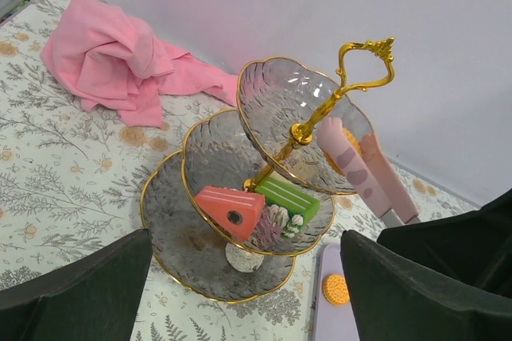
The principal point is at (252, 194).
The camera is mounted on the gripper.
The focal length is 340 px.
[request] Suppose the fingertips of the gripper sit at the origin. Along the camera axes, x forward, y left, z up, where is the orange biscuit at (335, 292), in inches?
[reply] [14.6, -5.1, -5.1]
